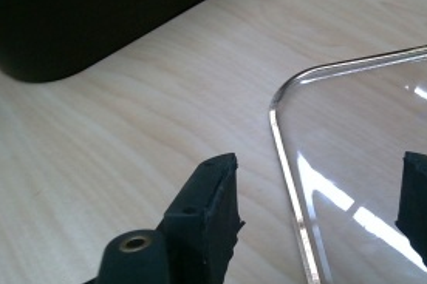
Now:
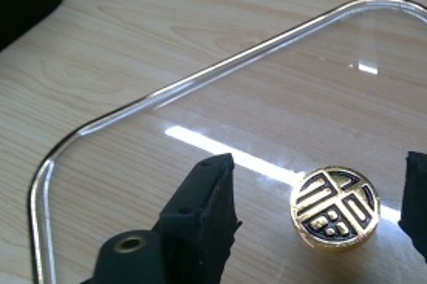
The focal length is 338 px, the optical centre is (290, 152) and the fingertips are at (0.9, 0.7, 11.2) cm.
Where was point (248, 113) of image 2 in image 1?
out of view
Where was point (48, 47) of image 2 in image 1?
out of view
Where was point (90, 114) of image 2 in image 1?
[313, 61]
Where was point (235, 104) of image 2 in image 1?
out of view
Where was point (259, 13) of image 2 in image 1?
out of view
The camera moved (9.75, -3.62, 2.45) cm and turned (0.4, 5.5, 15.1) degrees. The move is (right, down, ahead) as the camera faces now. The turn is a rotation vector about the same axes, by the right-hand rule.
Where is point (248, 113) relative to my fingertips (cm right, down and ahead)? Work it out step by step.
In image 1: out of view, so can't triangulate
Depth ≈ 18.9 cm
Right of the camera = (x − centre x) × depth ÷ focal length = (248 − 290) × 18.9 ÷ 338 = -2.3 cm
Down from the camera = (y − centre y) × depth ÷ focal length = (113 − 152) × 18.9 ÷ 338 = -2.2 cm
Offset = (right, down, depth) − fingertips = (-2.3, -2.2, 18.9) − (0.9, 0.7, 11.2) = (-3.2, -2.9, 7.7) cm
Is that point where the fingertips would close? no
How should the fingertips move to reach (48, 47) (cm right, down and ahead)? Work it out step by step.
In image 1: out of view, so can't triangulate
Depth ≈ 24.3 cm
Right of the camera ≈ -17.6 cm
Down from the camera ≈ -7.7 cm
Offset = (right, down, depth) − fingertips = (-17.6, -7.7, 24.3) − (0.9, 0.7, 11.2) = (-18.5, -8.4, 13.1) cm
Is that point where the fingertips would close? no
